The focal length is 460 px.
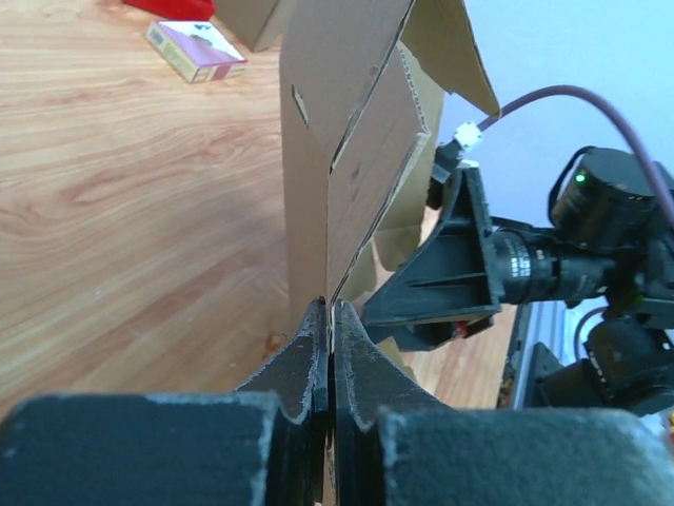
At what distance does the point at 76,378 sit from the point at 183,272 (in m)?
0.101

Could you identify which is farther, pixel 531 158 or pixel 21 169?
pixel 531 158

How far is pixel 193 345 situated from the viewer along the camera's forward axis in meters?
0.284

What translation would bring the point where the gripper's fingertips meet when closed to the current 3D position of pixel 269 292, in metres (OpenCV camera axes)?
(-0.051, 0.012, 0.203)

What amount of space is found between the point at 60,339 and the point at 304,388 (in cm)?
21.1

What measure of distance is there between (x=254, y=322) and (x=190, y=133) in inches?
7.53

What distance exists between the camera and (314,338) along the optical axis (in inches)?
4.21

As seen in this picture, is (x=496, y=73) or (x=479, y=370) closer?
(x=479, y=370)

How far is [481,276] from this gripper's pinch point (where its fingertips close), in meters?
0.158

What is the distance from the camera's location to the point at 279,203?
43.0 cm

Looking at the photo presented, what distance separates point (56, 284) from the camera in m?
0.252

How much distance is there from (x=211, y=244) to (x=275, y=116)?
0.236m

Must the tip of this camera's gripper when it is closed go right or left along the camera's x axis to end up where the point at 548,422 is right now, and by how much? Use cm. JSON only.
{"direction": "right", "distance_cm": 1.7}

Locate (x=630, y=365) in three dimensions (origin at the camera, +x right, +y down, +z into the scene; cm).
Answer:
(27.7, 10.6, 42.5)

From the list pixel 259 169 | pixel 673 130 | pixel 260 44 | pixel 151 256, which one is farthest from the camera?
pixel 673 130

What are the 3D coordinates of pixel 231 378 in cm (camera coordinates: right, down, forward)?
(-6.7, 7.9, 28.6)

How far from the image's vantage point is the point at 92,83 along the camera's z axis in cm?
36.6

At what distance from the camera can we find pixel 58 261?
0.855 ft

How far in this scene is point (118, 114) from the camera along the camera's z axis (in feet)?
1.195

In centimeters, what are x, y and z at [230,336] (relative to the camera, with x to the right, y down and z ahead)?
(-7.2, 5.6, 30.4)

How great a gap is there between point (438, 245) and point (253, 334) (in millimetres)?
141

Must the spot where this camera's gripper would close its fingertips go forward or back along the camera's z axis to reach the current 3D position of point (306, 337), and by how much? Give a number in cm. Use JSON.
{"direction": "back", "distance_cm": 4.2}

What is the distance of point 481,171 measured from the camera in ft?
2.483

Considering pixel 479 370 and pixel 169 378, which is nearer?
pixel 169 378

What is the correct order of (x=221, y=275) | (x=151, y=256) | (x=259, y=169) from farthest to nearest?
(x=259, y=169), (x=221, y=275), (x=151, y=256)

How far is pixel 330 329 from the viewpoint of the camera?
0.116 m

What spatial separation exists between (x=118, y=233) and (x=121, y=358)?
0.089m
